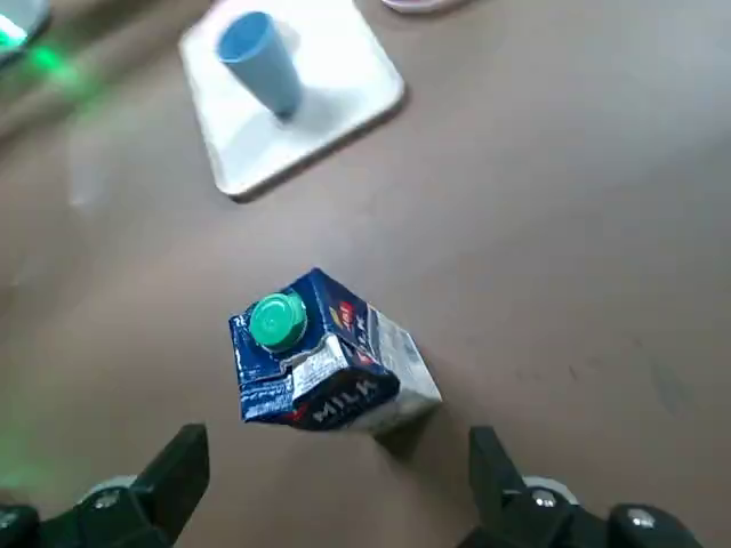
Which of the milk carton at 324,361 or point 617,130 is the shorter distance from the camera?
The milk carton at 324,361
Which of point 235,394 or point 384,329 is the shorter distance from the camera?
Point 384,329
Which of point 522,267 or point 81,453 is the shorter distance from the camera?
Point 522,267
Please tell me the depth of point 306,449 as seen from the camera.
~41.5 cm
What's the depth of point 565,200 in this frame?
~41.8 cm
